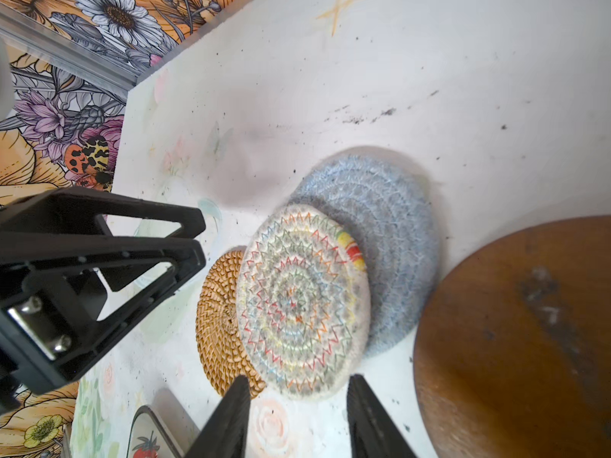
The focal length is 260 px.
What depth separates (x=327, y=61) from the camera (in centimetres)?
18.1

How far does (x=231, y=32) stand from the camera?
274mm

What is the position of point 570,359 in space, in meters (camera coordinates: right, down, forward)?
(0.084, 0.039, 0.082)

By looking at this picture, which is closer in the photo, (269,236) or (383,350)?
(383,350)

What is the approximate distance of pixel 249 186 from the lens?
0.218 meters

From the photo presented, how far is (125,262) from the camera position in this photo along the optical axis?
4.52 inches

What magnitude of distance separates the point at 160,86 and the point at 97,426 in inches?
20.73

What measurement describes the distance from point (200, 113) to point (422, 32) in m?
0.242

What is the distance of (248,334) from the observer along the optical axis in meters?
0.174

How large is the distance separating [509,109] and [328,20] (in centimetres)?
13.5

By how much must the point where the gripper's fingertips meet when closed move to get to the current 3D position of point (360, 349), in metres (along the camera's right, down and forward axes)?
(0.030, -0.002, 0.028)

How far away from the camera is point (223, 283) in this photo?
21.4cm

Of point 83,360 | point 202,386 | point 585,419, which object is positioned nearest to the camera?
point 585,419

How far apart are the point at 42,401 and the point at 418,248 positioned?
2.630 ft

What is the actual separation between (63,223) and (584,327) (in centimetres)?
23.8

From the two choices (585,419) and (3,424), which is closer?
(585,419)

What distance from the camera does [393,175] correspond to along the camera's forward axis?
133mm

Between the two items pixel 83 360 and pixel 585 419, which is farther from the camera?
pixel 83 360

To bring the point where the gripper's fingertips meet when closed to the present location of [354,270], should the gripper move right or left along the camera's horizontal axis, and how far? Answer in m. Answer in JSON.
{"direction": "right", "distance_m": 0.029}

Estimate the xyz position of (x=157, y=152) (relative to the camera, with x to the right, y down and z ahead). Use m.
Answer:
(-0.214, -0.102, 0.369)

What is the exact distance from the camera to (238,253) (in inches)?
8.26

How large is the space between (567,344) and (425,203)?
0.220 ft

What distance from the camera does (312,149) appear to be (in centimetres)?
17.8

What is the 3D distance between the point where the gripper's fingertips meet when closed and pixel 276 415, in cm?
9.7

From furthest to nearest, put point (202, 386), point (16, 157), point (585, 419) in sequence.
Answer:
point (16, 157), point (202, 386), point (585, 419)

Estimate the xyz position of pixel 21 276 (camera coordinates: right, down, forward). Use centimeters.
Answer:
(-10.9, 1.7, 9.3)

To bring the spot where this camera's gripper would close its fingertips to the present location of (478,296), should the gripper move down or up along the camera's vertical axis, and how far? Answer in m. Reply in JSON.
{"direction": "up", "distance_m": 0.031}
